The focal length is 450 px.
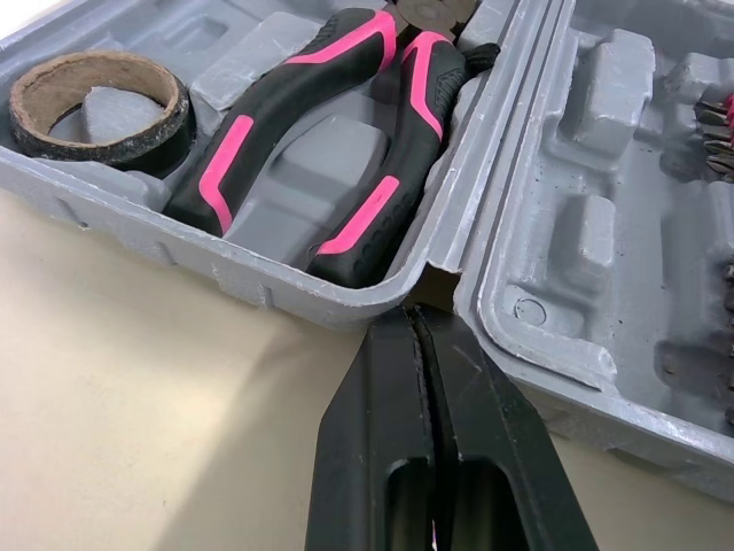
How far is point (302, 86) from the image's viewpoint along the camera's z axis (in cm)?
12.0

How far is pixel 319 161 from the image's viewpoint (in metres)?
0.12

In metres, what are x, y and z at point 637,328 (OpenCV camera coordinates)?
(0.066, 0.013, 0.111)

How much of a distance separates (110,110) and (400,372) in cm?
10.0

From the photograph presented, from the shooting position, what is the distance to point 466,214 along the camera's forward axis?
10.0 centimetres

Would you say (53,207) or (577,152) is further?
(577,152)

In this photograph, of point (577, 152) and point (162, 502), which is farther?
point (577, 152)

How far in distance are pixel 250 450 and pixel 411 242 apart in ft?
0.18

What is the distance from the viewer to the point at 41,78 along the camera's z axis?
108 millimetres

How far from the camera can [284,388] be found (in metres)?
0.10

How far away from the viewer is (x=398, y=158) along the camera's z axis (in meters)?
0.11

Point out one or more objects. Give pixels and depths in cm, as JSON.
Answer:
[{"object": "tape roll", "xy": [138, 144], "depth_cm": 10.4}, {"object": "pliers", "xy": [397, 155], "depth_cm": 11.1}]

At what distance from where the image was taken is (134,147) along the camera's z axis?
4.05 inches

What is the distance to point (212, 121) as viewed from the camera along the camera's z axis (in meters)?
0.11

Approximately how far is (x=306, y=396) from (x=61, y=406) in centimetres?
5.1

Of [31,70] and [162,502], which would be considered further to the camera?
[31,70]

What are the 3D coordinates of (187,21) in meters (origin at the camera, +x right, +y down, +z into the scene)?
(-0.059, -0.082, 0.143)

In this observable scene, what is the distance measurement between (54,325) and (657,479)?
13.4 cm
